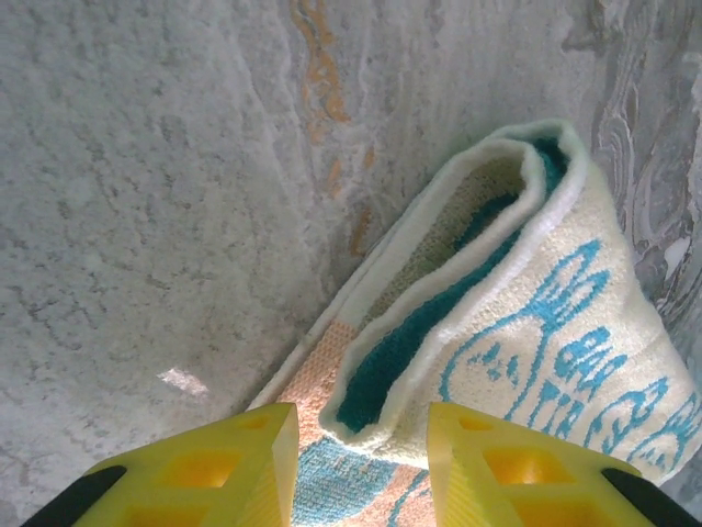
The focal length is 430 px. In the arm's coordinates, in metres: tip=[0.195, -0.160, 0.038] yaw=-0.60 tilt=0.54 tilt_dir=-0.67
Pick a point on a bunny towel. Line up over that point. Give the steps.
Bunny towel: pixel (527, 329)
Spot straight below the gripper: (332, 387)
Offset right in the picture ≈ 0.056 m
Offset up in the picture ≈ 0.002 m
Picture right, in the arm's axes = (cos(yaw), sin(yaw)) = (cos(-0.60), sin(-0.60)) = (0.825, -0.565)
Picture up, in the arm's axes = (-sin(yaw), cos(yaw)) = (0.565, 0.825)
Move = offset right × picture right + offset up × picture up = 0.056 × (0.825, -0.565) + 0.002 × (0.565, 0.825) = (0.047, -0.030) m
Target = tip + move = (0.195, -0.160) + (0.047, -0.030) = (0.242, -0.190) m
Length of the move = √(0.047² + (-0.030)²) = 0.056 m
Lined up before moving (within 0.02 m)? 0.056 ≥ 0.02, so no
